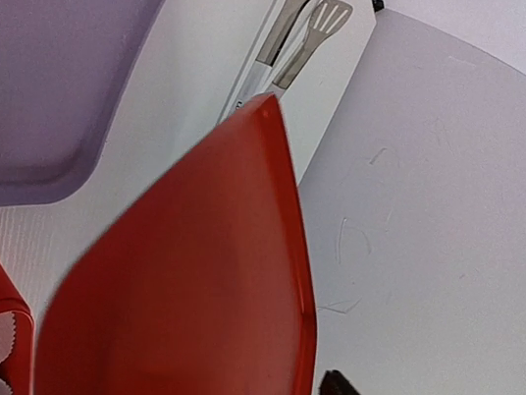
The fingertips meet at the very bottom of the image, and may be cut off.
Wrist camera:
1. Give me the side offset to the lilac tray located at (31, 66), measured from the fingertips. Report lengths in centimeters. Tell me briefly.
Estimate: 10.8 cm left.
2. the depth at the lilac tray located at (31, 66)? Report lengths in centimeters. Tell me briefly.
14.2 cm.
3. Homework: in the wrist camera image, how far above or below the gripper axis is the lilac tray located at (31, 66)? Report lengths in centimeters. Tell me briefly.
10.0 cm up in the wrist view.
